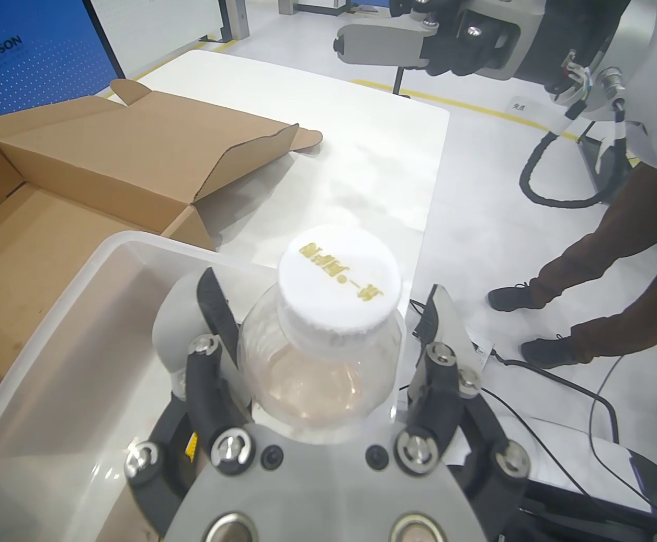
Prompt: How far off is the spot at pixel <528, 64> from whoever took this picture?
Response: Roughly 147 mm from the viewpoint.

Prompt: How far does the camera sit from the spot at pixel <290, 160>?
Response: Roughly 367 mm.

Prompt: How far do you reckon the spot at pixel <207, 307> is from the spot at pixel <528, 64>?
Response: It comes to 229 mm.

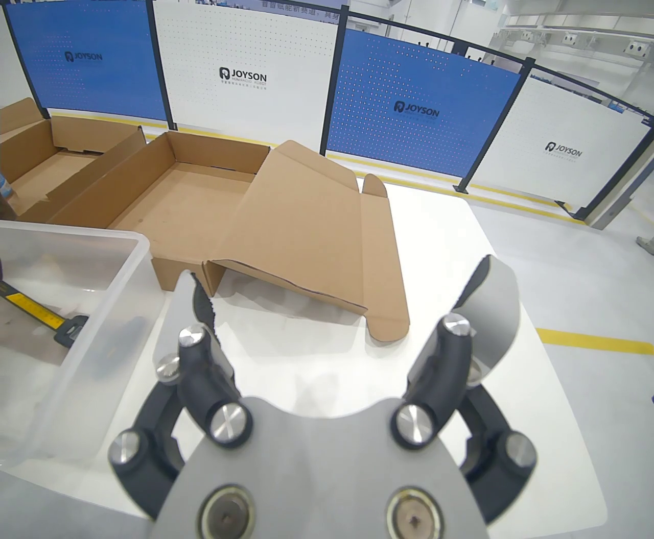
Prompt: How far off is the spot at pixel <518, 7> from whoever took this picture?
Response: Roughly 2173 mm from the viewpoint.

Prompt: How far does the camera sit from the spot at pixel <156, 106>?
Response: Roughly 2230 mm.

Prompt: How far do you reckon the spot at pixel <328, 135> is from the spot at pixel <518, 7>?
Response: It comes to 2396 mm.

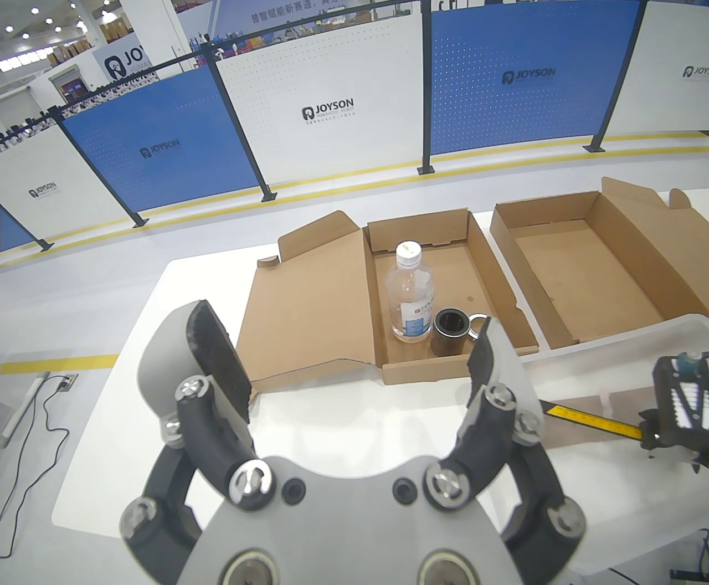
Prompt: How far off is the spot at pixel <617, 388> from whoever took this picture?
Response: Roughly 345 mm from the viewpoint.

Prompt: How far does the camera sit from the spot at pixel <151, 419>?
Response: Roughly 444 mm.

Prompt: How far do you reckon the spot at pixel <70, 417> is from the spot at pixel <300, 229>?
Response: It comes to 1905 mm.

